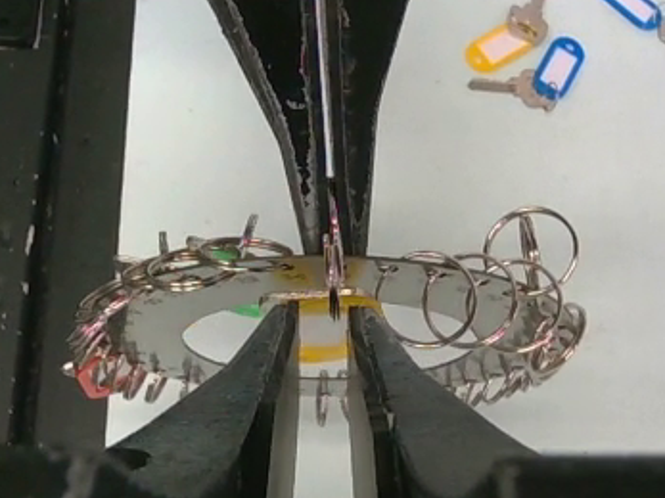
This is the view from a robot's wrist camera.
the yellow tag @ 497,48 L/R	right
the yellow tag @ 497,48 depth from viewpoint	17.9 inches
